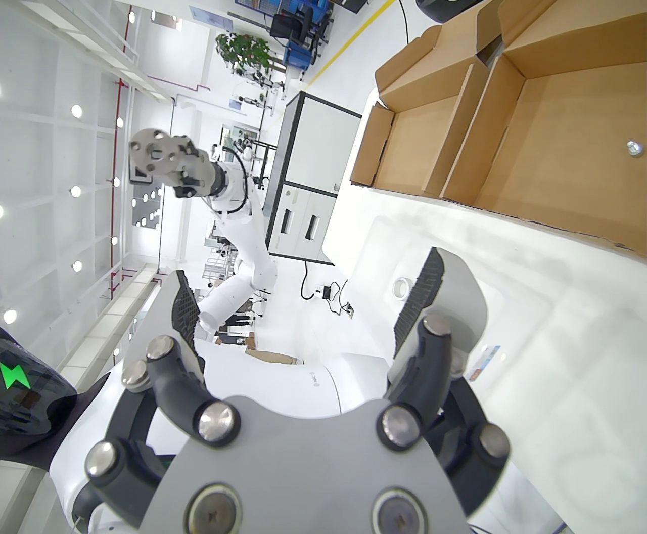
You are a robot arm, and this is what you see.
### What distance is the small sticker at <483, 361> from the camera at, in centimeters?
Depth: 33.0 cm.

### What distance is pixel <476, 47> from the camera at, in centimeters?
Depth: 34.3 cm.

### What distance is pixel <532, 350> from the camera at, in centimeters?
Depth: 27.8 cm.

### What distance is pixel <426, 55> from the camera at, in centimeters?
Depth: 59.7 cm.

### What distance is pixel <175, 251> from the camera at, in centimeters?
Depth: 608.6 cm.

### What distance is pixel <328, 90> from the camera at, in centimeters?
Depth: 337.5 cm.

